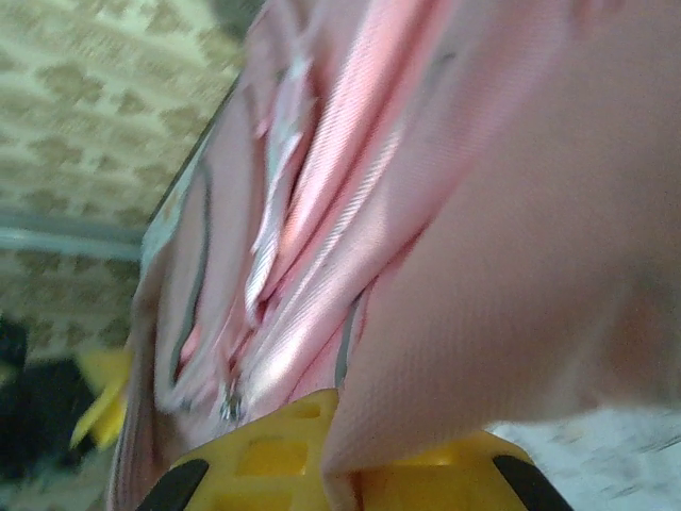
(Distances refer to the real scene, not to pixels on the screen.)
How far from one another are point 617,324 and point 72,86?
59.6 centimetres

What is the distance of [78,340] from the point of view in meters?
0.719

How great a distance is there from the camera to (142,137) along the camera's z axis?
587 mm

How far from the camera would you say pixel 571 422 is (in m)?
0.162

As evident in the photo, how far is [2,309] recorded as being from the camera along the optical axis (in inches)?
26.40

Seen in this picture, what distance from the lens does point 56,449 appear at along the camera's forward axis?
26.4cm

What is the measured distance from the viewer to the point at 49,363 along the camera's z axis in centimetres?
28.2

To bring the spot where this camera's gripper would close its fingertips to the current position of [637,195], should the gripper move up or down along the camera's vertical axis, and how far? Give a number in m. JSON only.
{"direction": "up", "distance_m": 0.053}

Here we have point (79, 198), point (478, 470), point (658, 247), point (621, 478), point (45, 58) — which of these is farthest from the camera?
point (79, 198)

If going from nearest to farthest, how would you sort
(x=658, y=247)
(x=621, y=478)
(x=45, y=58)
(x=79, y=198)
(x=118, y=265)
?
(x=658, y=247) < (x=621, y=478) < (x=45, y=58) < (x=79, y=198) < (x=118, y=265)

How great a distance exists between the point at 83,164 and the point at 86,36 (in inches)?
9.30

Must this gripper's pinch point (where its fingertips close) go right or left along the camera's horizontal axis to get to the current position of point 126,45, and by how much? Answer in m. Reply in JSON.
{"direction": "left", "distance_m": 0.242}

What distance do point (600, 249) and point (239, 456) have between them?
10.7cm

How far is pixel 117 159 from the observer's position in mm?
622

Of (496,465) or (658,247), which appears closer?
(496,465)

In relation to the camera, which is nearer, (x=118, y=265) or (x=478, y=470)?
(x=478, y=470)

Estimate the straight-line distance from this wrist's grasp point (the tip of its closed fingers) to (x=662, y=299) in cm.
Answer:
10.1

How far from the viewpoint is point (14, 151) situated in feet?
1.895

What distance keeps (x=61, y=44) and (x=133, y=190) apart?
0.917 feet

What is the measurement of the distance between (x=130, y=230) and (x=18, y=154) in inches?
9.67

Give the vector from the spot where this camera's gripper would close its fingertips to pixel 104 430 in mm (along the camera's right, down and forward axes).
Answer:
(-179, 95, 212)

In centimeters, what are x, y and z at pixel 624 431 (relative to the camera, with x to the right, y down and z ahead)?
(10.2, 6.4, 14.9)

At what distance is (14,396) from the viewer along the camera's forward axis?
0.889 feet

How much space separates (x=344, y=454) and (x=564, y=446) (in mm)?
139

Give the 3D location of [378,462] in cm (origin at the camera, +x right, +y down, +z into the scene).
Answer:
(0.5, 3.1, 6.2)

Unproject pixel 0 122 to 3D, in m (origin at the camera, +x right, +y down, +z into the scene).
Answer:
(-0.443, -0.171, 0.530)

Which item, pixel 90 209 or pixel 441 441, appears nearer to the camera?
pixel 441 441
